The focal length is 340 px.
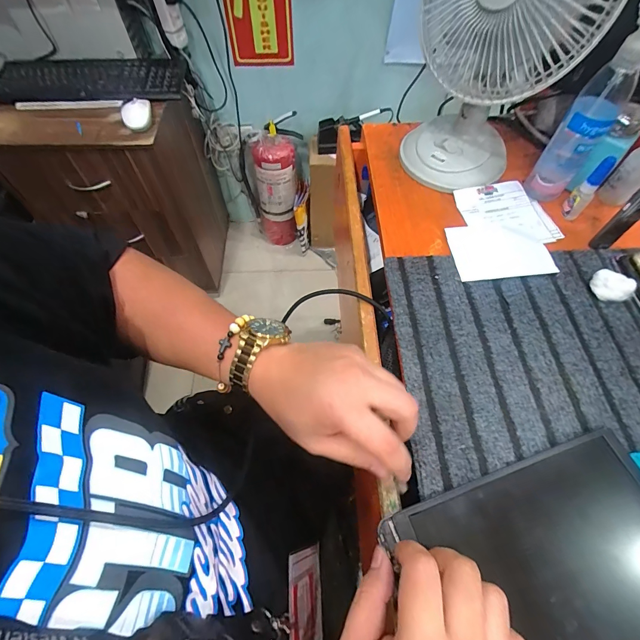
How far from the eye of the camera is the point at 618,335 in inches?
14.82

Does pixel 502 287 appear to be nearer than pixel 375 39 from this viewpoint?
Yes

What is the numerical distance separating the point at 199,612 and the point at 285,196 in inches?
46.80

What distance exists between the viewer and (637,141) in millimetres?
431

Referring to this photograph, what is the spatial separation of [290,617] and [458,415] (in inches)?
9.30

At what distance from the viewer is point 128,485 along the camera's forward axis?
22.2 centimetres

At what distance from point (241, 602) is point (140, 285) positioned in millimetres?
292

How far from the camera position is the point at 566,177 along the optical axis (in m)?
0.454

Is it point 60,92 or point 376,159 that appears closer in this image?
point 376,159

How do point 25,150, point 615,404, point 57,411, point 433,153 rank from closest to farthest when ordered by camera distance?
point 57,411, point 615,404, point 433,153, point 25,150

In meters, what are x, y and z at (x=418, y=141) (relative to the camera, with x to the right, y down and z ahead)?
(0.148, -0.268, 0.514)

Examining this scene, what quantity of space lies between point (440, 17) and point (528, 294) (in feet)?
1.195

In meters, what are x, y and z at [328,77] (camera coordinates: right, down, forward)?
(0.026, -0.782, 1.106)

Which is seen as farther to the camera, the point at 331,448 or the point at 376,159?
the point at 376,159

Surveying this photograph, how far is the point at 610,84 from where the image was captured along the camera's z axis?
373 millimetres

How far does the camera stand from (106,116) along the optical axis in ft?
2.625

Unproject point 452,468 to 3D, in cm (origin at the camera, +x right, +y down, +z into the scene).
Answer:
(11.9, 13.4, 31.0)

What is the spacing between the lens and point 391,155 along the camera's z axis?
0.538m

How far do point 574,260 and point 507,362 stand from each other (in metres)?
0.181

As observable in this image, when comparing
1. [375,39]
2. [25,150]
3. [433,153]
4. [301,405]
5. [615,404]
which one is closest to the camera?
[301,405]

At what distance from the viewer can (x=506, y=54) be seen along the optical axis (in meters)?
0.396

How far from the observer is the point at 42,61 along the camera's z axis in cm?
85.6

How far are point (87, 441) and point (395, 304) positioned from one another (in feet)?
1.017
